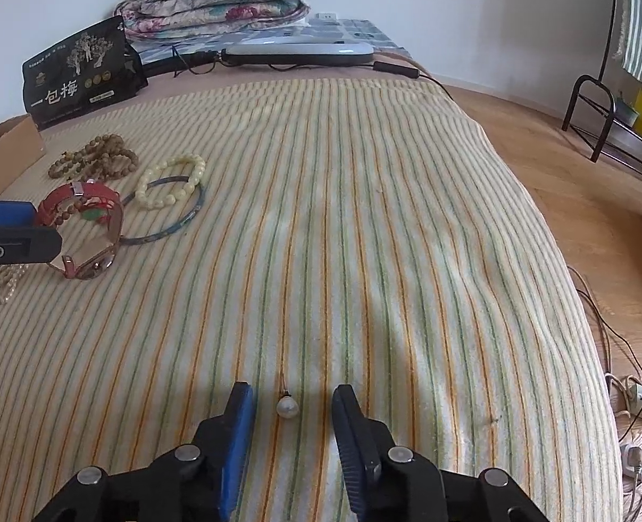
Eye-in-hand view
**Question:** The single pearl earring located at 286,407 from the surface at 338,209, distance?
**Answer:** Estimated: 12.1 cm.

**Question:** The surface at 357,292 from the surface at 263,43, distance?
**Answer:** Estimated: 60.8 cm.

**Question:** The surface at 125,378 from the surface at 63,268, distance?
**Answer:** Estimated: 10.0 cm.

**Question:** The surface at 90,63 from the surface at 527,133, distance?
**Answer:** Estimated: 152.7 cm.

**Question:** How far does the camera sit from the single pearl earring located at 286,407?
**Answer:** Approximately 11.3 cm.

**Question:** The surface at 263,43 or the surface at 357,292, farther from camera?
**Answer:** It's the surface at 263,43.

**Question:** Quick one: depth of the surface at 338,209?
**Answer:** Depth: 19.6 cm.

